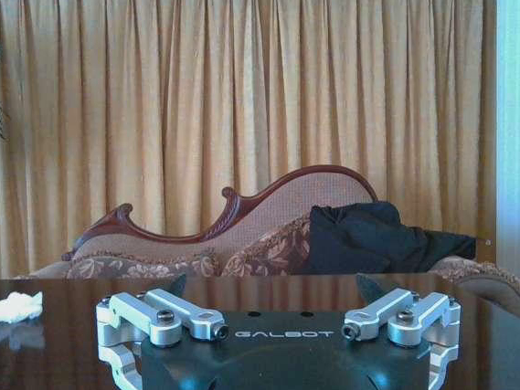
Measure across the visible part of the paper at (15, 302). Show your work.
Actual size ≈ 4.1 cm
Edge pixels: (15, 292), (15, 321)
Apparent size = 321 - 292 = 29 px
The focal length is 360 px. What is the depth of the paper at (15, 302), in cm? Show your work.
Depth = focal length × actual size / apparent size = 360 × 4.1 / 29 = 50.9 cm
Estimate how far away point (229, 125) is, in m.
2.397
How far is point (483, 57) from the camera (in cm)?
239.3
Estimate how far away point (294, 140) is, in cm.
242.6
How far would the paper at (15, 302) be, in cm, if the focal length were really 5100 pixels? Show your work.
Depth = focal length × actual size / apparent size = 5100 × 4.1 / 29 = 721.0 cm
